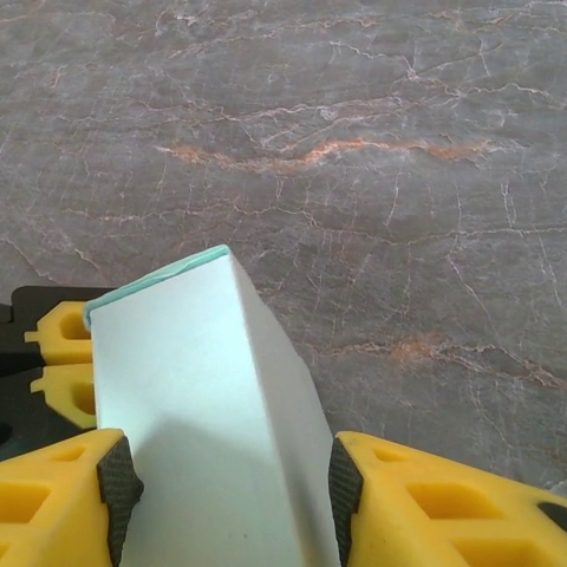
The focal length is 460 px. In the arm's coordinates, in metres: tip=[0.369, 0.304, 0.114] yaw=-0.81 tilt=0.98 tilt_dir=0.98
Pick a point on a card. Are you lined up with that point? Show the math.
Card: pixel (213, 414)
Where the gripper would land, going straight down: (229, 453)
Error right in the picture: about -0.003 m
Error up in the picture: about 0.007 m
Picture right, in the arm's axes = (cos(yaw), sin(yaw)) = (cos(-0.81), sin(-0.81)) = (0.689, -0.724)
Picture up, in the arm's axes = (-sin(yaw), cos(yaw)) = (0.724, 0.689)
Move = error right * picture right + error up * picture up = -0.003 * (0.689, -0.724) + 0.007 * (0.724, 0.689) = (0.003, 0.007) m
Target = tip + move = (0.369, 0.304) + (0.003, 0.007) = (0.372, 0.311) m
Distance to move = sqrt(0.003^2 + 0.007^2) = 0.008 m
Lined up (within 0.02 m)? 0.008 < 0.02, so yes
